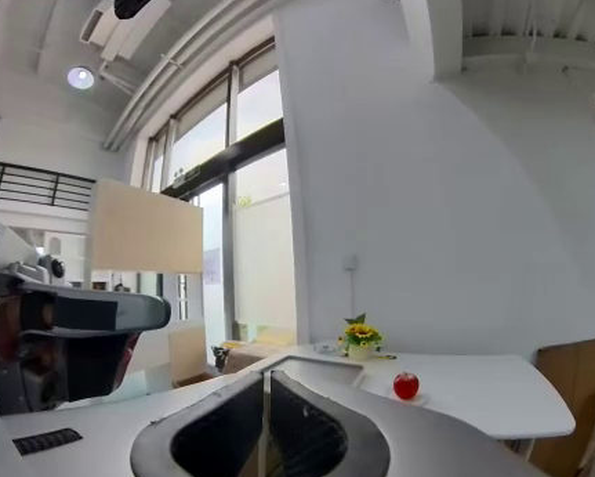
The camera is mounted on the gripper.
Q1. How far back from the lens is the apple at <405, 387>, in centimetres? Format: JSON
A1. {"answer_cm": 48.9}

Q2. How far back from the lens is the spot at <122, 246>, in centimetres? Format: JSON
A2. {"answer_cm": 112.1}

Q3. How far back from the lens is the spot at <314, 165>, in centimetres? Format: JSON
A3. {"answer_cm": 146.4}

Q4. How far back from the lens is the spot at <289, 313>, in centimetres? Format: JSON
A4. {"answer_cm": 167.5}

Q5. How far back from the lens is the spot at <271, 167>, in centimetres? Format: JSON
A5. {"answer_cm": 207.0}

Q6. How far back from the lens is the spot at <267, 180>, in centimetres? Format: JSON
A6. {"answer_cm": 206.7}

